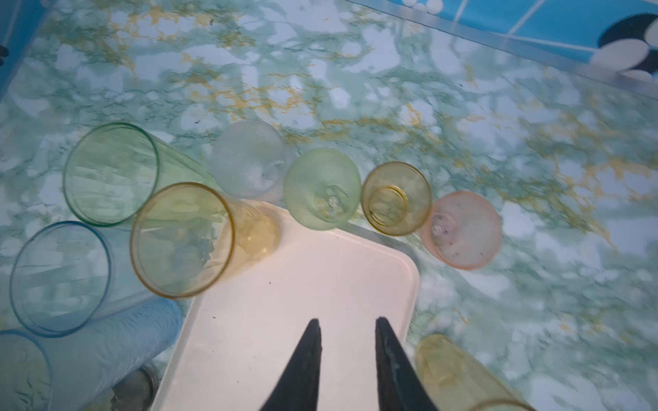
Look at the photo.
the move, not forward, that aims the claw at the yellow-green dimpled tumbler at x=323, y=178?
left: 2.0cm, then up: 0.3cm

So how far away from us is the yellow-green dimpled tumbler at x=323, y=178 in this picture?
23.1cm

